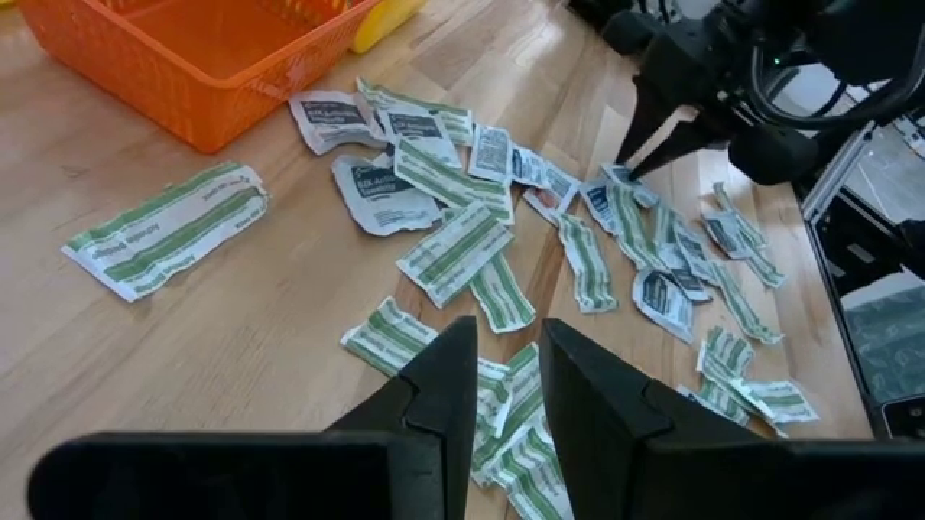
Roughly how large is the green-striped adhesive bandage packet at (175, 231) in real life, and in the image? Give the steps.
Physical size ≈ 8.2 cm
Edge pixels: (92, 275), (262, 187)
Apparent size = sqrt((262 - 92)^2 + (275 - 187)^2) = 191 px
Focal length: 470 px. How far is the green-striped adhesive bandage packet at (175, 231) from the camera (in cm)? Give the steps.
Distance from the camera = focal length * physical size / apparent size = 470 * 8.2 / 191 = 20.2 cm
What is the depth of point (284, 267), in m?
0.22
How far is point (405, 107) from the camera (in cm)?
33.3
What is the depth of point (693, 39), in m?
0.34
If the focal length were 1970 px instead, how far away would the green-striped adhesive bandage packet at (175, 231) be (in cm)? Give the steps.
Distance from the camera = focal length * physical size / apparent size = 1970 * 8.2 / 191 = 84.6 cm
